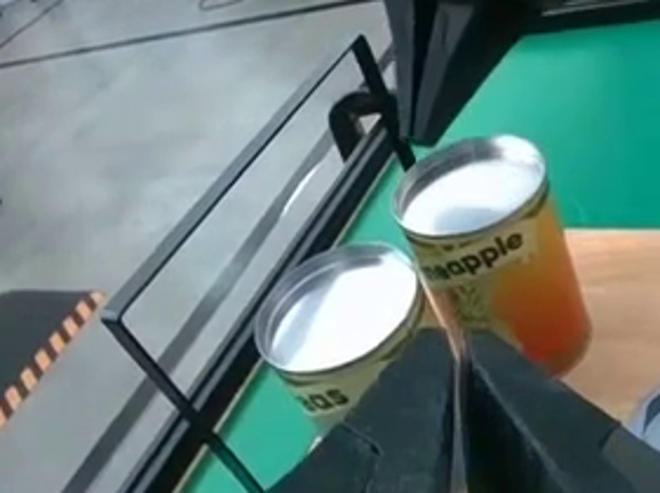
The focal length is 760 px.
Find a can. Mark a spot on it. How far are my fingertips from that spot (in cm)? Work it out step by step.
Where the fingertips would meet: pixel (455, 360), depth ~ 11.0 cm
Can: pixel (475, 207), depth ~ 27.6 cm
Forward = object depth - fingertip depth = 27.6 - 11.0 = 16.6 cm
Right of the fingertips ~ 2.3 cm
Down from the fingertips ~ -2.6 cm
Distance = sqrt(forward**2 + right**2 + down**2) = sqrt(16.6**2 + 2.3**2 + (-2.6)**2) = 17.0 cm
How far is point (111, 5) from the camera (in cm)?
500.3
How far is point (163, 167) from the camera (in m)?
2.895
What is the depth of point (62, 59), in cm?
446.0
